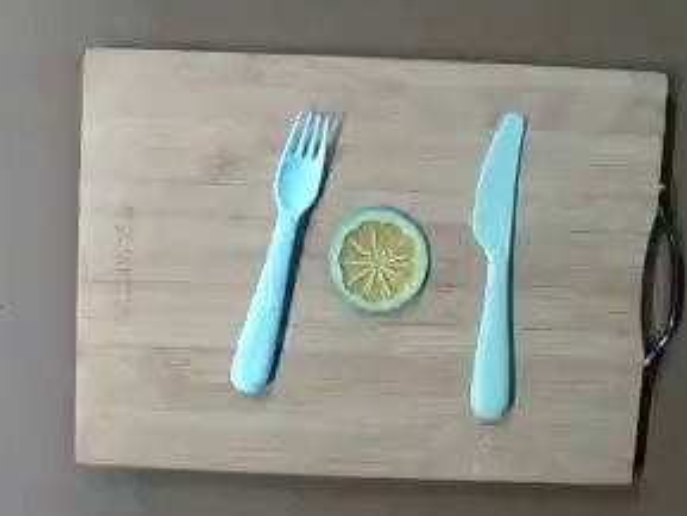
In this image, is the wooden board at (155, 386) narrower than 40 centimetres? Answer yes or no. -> Yes.
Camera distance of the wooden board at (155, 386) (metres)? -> 0.547
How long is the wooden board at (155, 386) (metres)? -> 0.353
